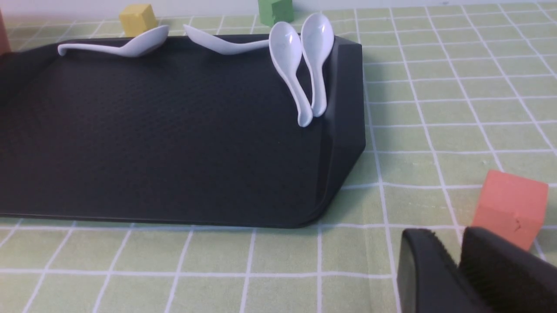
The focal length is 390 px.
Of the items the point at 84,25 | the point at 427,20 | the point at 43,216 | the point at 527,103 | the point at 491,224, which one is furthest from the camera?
the point at 84,25

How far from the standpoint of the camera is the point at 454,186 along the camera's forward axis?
0.316m

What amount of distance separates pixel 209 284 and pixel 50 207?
16.6 centimetres

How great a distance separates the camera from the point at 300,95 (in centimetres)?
41.0

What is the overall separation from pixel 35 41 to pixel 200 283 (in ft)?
1.798

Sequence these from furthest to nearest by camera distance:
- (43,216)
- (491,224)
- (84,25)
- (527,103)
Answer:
1. (84,25)
2. (527,103)
3. (43,216)
4. (491,224)

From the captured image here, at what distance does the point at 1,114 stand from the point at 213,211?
0.314 m

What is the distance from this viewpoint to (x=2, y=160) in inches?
15.27

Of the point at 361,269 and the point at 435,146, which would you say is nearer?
the point at 361,269

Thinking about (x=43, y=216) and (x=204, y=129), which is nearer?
(x=43, y=216)

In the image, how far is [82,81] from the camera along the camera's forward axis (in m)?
0.492

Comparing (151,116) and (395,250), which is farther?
(151,116)

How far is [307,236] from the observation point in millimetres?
293

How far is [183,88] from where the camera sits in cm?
45.9

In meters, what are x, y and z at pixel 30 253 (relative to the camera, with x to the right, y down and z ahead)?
(-0.198, 0.069, 0.305)

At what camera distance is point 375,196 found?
12.44 inches

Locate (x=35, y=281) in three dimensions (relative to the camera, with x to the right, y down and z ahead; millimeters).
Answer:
(-182, 85, 286)

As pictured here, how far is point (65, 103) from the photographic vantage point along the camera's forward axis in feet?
1.497

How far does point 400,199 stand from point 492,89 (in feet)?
0.620

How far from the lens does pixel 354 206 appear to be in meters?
0.311

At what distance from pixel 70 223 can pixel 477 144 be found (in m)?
0.353

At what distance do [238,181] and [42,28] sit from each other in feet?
1.737

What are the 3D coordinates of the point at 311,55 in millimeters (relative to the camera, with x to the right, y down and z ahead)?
(29, -129, 472)
